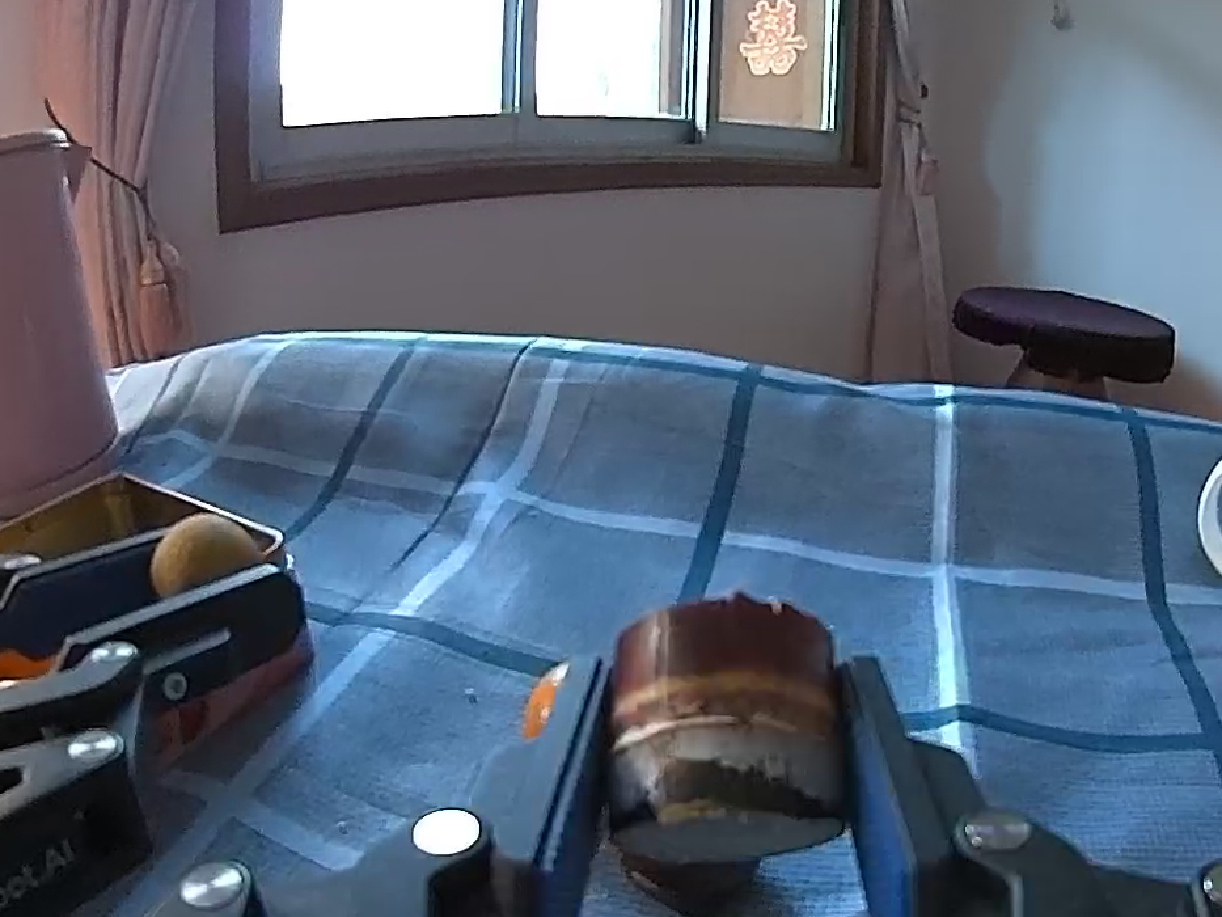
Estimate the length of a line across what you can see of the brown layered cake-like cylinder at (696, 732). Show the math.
Actual size ≈ 3.1 cm
Edges: (610, 737), (841, 725)
Apparent size = √((841 − 610)² + (737 − 725)²) = 231 px
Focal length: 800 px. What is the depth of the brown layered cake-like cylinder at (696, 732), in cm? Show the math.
Depth = focal length × actual size / apparent size = 800 × 3.1 / 231 = 10.7 cm
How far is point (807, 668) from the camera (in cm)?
10.6
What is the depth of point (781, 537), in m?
0.36
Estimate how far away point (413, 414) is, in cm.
42.5
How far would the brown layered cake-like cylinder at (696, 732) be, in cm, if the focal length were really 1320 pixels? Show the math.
Depth = focal length × actual size / apparent size = 1320 × 3.1 / 231 = 17.7 cm
